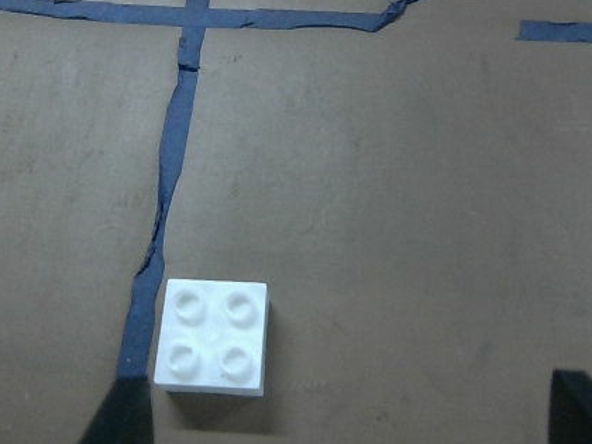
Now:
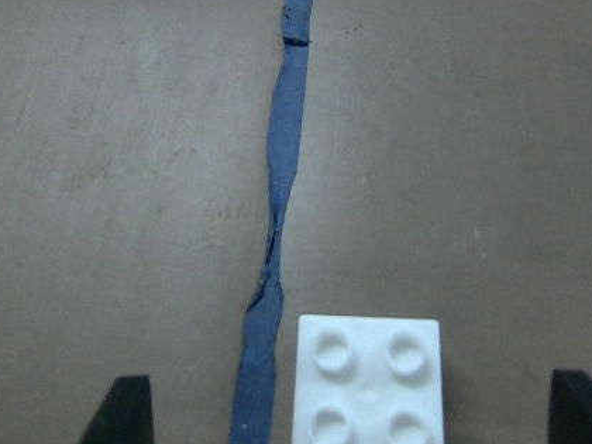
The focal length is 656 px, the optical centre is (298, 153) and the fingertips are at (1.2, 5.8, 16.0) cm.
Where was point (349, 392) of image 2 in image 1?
[198, 333]
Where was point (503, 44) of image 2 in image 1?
[347, 76]
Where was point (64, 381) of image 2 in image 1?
out of view
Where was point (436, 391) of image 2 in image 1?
[258, 332]
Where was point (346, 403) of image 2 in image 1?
[195, 340]
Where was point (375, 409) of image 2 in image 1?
[215, 344]
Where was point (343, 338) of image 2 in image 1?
[196, 295]
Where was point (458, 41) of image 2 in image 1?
[314, 72]
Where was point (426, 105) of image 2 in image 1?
[284, 122]
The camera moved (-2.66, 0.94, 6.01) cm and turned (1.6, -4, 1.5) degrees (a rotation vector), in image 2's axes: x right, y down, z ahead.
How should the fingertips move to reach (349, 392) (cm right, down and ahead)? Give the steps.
In image 1: (198, 333)
Lens distortion: small
Corrected for the turn = (198, 333) rotated by (-1.6, 4, -1.5) degrees = (249, 353)
Disparity in x = 249 − 349 = -100 px
Pixels from centre = 249 − 298 = -49 px
Depth = (focal length × move right − pixels from centre × move ahead) / disparity = (656 × (-2.66) − (-49) × 6.01) / (-100) = (-1744.96 − (-294.49)) / (-100) = -1450.47 / (-100) = 14.5 cm
Right of the camera = (x − centre x) × depth / focal length = (349 − 298) × 14.5 / 656 = 1.1 cm
Down from the camera = (y − centre y) × depth / focal length = (392 − 153) × 14.5 / 656 = 5.3 cm
From the fingertips = (right, down, depth) − fingertips = (1.1, 5.3, 14.5) − (1.2, 5.8, 16.0) = (-0.1, -0.5, -1.5) cm
If I closed now, would that point be between the fingertips? yes
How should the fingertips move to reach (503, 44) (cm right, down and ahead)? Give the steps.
In image 1: (347, 76)
Lens distortion: small
Corrected for the turn = (347, 76) rotated by (-1.6, 4, -1.5) degrees = (391, 92)
Disparity in x = 391 − 503 = -112 px
Pixels from centre = 391 − 298 = 93 px
Depth = (focal length × move right − pixels from centre × move ahead) / disparity = (656 × (-2.66) − 93 × 6.01) / (-112) = (-1744.96 − 558.93) / (-112) = -2303.89 / (-112) = 20.6 cm
Right of the camera = (x − centre x) × depth / focal length = (503 − 298) × 20.6 / 656 = 6.4 cm
Down from the camera = (y − centre y) × depth / focal length = (44 − 153) × 20.6 / 656 = -3.4 cm
From the fingertips = (right, down, depth) − fingertips = (6.4, -3.4, 20.6) − (1.2, 5.8, 16.0) = (5.2, -9.2, 4.6) cm
If I closed now, would that point be between the fingertips? no
